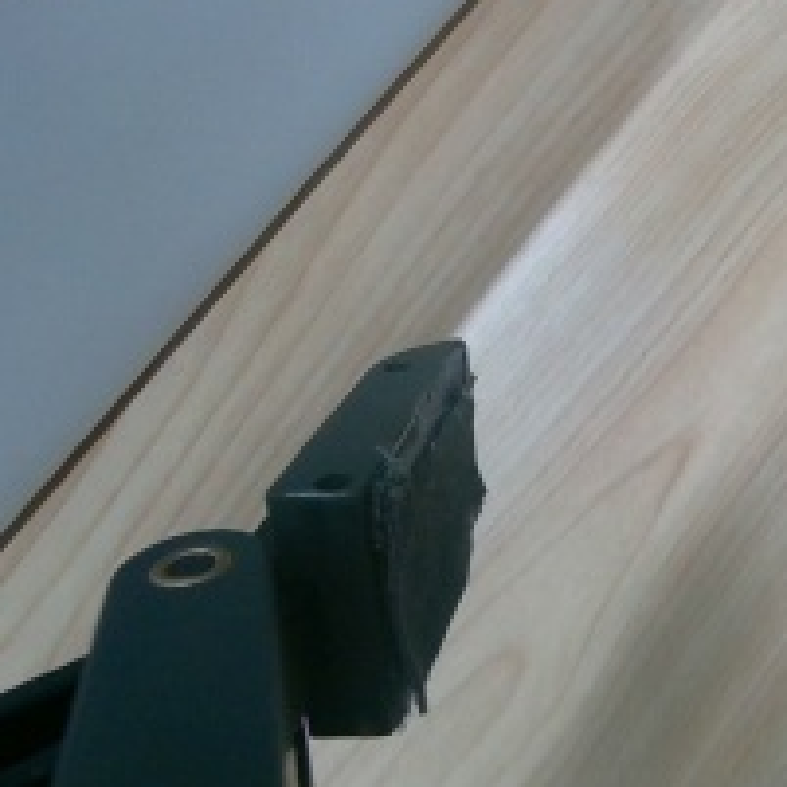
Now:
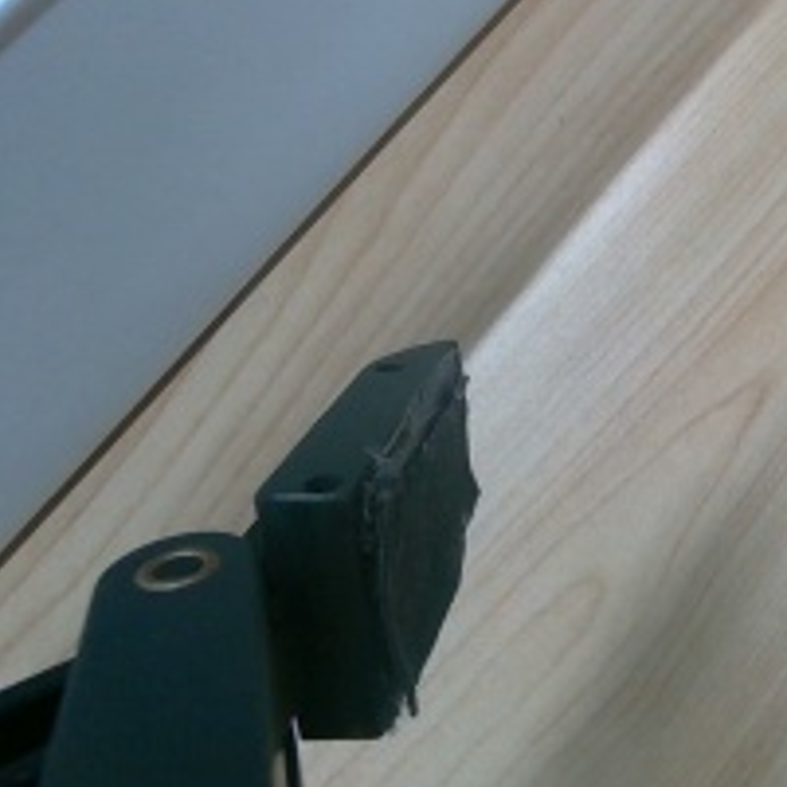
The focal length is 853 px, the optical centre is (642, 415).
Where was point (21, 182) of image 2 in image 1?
out of view
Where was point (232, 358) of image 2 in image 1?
[146, 431]
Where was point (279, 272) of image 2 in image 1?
[193, 340]
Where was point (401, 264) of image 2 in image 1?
[316, 328]
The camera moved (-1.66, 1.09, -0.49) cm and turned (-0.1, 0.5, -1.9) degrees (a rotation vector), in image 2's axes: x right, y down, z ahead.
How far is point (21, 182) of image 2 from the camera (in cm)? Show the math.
Match in image 1: out of view, so can't triangulate
Depth ≈ 11.2 cm
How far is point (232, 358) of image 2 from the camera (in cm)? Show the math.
Match in image 1: (146, 431)
Lens distortion: small
With the camera's turn undone = (146, 431) rotated by (0.1, -0.5, 1.9) degrees = (136, 413)
Shift in x = 136 − 232 = -96 px
Pixels from centre = 136 − 642 = -506 px
Depth = (focal length × move right − pixels from centre × move ahead) / shift = (853 × (-1.66) − (-506) × (-0.49)) / (-96) = (-1415.98 − 247.94) / (-96) = -1663.92 / (-96) = 17.3 cm
